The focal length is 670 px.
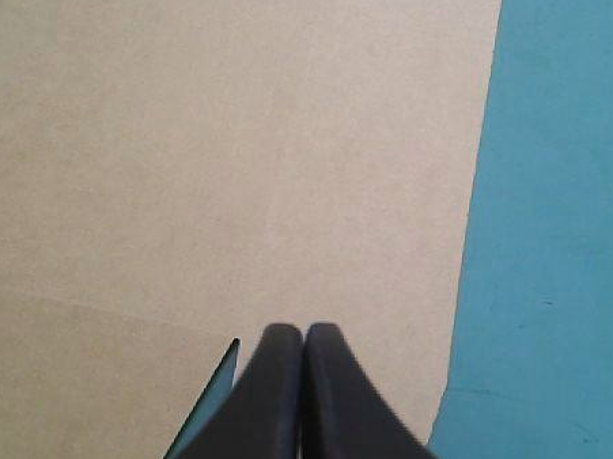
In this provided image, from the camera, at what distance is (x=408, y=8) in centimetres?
37.8

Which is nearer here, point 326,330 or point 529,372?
point 326,330

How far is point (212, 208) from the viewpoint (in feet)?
1.107

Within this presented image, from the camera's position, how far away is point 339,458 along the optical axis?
7.9cm

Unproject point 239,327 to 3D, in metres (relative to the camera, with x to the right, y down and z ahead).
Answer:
(-0.031, 0.046, 0.318)

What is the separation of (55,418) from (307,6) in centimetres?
25.1

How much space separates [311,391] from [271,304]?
22.7 centimetres

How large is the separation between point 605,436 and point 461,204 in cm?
12.5

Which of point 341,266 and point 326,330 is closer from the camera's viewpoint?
point 326,330

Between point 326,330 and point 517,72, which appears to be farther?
point 517,72

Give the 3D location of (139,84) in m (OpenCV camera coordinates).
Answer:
(-0.090, -0.078, 0.359)

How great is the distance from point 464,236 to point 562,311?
5.8 cm

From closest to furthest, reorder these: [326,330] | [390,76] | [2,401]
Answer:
[326,330] < [2,401] < [390,76]

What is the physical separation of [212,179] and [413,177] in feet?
0.342

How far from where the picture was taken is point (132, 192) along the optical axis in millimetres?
339

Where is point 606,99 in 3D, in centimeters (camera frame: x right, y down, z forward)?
(16.2, -7.0, 36.4)

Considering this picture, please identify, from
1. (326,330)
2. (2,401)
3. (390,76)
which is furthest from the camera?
(390,76)

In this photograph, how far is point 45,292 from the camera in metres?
0.321

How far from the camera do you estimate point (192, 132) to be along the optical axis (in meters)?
0.351

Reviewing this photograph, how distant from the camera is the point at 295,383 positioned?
0.318 ft

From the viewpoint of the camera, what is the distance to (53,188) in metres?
0.339

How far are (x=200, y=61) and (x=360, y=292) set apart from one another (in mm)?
154

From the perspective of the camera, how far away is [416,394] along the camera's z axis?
0.316 meters
